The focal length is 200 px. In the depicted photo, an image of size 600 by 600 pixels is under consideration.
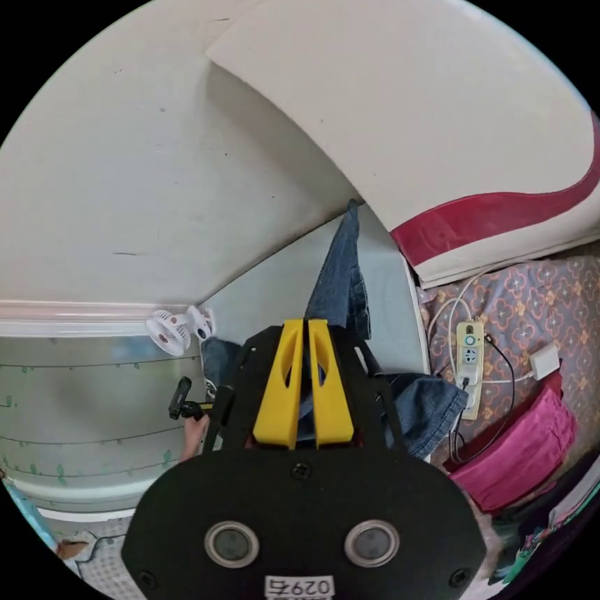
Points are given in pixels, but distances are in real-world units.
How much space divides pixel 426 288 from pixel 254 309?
0.551 meters

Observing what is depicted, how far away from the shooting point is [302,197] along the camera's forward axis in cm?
37.1

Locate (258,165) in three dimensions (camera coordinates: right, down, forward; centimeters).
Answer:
(-6.7, -21.8, 27.6)

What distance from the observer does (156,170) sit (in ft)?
0.720

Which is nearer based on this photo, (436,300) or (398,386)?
(398,386)

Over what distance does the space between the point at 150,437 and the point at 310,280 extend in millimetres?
1104

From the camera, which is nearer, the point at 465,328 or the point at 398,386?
the point at 398,386

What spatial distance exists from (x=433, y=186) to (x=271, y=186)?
0.266 m

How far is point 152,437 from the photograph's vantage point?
680 millimetres

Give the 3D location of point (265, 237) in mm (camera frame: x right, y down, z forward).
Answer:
(-90, -164, 501)

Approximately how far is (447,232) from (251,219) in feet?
1.269

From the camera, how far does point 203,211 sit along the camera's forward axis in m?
0.348

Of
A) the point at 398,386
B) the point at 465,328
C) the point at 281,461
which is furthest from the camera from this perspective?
the point at 465,328

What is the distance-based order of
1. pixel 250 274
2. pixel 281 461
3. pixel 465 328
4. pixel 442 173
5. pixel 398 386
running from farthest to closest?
pixel 250 274
pixel 465 328
pixel 398 386
pixel 442 173
pixel 281 461

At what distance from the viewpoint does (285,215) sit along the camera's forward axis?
42.7cm

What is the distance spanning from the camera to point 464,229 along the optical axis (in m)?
0.253

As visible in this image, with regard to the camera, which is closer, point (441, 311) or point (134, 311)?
point (441, 311)

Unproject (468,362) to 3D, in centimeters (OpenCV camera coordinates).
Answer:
(45.1, 15.6, 39.0)

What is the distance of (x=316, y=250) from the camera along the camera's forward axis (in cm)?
46.8

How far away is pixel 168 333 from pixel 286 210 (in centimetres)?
63.8

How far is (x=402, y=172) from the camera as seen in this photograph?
0.180 meters

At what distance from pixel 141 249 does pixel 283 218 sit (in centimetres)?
36.4

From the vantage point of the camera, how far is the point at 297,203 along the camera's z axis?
389 mm
